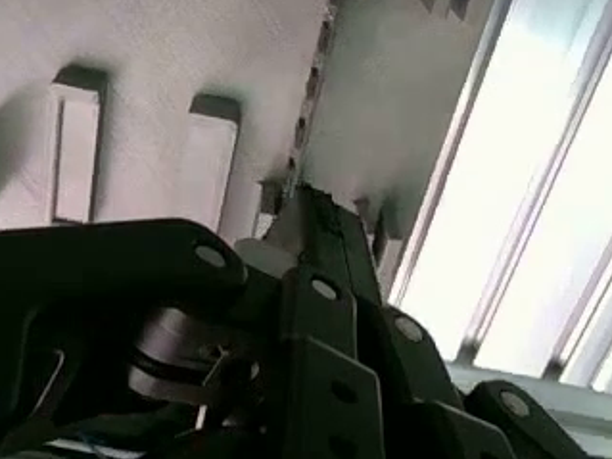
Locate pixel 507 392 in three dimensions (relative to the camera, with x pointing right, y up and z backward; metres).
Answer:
(0.034, -0.027, -0.127)

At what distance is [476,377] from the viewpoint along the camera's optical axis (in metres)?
0.334

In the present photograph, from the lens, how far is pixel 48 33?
25.6cm

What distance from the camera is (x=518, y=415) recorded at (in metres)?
0.122

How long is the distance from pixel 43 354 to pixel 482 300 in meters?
0.249

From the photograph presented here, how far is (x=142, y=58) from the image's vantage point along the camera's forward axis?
0.261 m

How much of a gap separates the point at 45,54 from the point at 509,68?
0.159 meters

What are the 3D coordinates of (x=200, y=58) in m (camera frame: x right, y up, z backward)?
(-0.036, 0.058, -0.262)

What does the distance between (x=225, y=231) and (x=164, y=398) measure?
0.185 metres

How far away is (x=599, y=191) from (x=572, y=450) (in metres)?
0.194

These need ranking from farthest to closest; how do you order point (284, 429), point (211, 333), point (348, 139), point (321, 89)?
point (348, 139), point (321, 89), point (211, 333), point (284, 429)

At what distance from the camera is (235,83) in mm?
266

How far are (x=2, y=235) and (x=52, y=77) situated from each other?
0.183m

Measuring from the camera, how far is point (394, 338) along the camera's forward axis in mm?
125

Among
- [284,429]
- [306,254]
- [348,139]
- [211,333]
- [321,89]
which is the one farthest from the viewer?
[348,139]

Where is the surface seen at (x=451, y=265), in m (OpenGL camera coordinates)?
(0.058, -0.015, -0.308)

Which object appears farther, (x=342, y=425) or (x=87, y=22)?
(x=87, y=22)

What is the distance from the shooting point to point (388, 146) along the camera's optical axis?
0.279 metres

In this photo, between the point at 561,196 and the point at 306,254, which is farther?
the point at 561,196

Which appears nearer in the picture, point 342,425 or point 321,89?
point 342,425

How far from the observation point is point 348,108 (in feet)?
0.889

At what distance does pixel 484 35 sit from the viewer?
10.46 inches

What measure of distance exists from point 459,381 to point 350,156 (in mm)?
120
